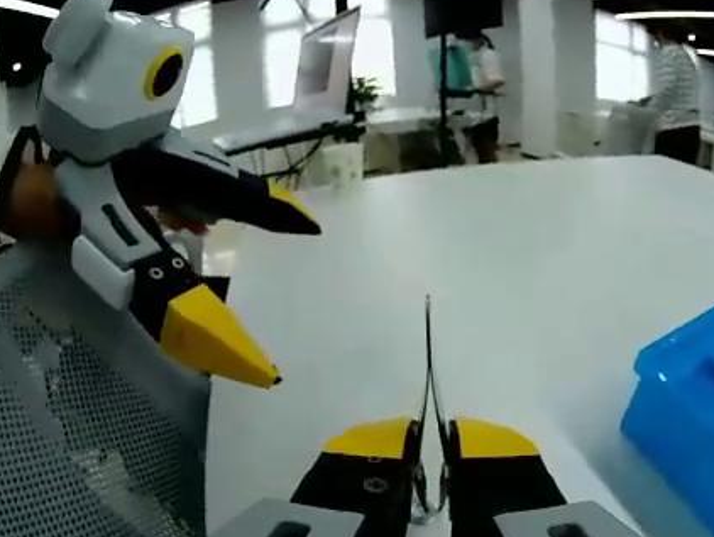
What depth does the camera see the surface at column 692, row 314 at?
Approx. 19.8 centimetres.
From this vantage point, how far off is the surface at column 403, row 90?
Approx. 418.0 centimetres.
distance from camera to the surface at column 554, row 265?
Approx. 30.8 centimetres.
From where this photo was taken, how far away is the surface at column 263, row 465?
Approx. 17.0 centimetres.
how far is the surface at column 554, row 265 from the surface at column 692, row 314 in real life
Approx. 14.7 centimetres.
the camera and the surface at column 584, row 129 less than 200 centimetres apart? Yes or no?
No.
